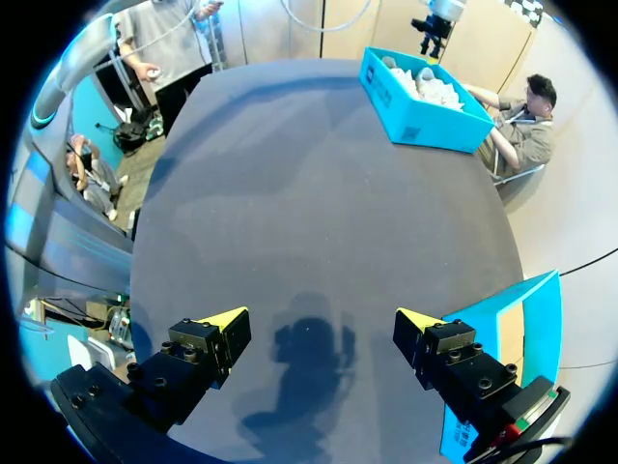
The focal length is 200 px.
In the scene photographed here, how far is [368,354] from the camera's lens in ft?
0.95

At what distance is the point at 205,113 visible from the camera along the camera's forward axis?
47.4 cm

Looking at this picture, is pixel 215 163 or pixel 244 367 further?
pixel 215 163

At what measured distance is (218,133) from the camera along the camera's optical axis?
43.8 centimetres

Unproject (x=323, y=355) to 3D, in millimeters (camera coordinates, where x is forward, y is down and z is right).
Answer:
(288, 188, 2)

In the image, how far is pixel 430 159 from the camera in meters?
0.44

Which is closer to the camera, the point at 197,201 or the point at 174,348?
the point at 174,348

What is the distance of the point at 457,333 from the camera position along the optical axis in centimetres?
6.9

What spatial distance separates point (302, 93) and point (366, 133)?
0.841 feet

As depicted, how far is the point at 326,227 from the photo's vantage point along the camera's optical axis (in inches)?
14.24

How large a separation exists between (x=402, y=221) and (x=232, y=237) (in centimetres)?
32.2

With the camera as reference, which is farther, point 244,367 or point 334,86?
point 334,86

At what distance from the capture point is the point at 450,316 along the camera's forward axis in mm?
308

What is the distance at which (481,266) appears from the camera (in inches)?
13.85

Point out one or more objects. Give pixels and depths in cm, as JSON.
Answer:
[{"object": "table", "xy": [290, 193], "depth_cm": 38.1}]

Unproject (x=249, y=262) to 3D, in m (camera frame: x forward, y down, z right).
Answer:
(0.333, 0.043, -0.125)

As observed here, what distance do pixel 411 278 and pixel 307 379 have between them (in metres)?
0.25

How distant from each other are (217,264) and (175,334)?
0.29m
